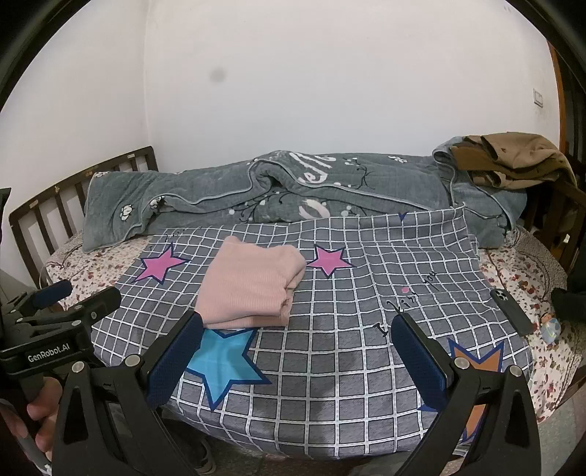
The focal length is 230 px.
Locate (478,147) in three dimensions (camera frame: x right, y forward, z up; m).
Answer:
(0.566, 0.482, 0.319)

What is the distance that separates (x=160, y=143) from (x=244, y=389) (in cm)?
137.7

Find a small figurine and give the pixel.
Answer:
[551, 326]

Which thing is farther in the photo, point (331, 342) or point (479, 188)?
point (479, 188)

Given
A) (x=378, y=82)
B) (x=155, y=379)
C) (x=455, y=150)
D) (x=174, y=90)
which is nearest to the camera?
(x=155, y=379)

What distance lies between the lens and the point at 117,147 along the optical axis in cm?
84.2

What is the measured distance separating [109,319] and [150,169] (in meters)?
1.100

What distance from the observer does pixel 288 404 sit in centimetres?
27.2

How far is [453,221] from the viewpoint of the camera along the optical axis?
54.8 centimetres

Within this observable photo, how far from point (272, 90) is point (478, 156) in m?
0.884

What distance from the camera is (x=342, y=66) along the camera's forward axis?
28.93 inches

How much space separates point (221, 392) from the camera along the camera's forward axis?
29.3cm

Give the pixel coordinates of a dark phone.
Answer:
(511,311)

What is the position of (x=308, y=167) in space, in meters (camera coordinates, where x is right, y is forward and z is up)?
(0.040, 0.775, 0.295)

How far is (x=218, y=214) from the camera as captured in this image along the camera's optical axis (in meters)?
0.722

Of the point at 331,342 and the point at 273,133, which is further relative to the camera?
the point at 273,133

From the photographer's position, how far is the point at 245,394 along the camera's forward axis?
28.9cm

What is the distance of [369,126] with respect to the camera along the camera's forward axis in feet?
2.801

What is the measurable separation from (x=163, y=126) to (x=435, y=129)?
1450 millimetres
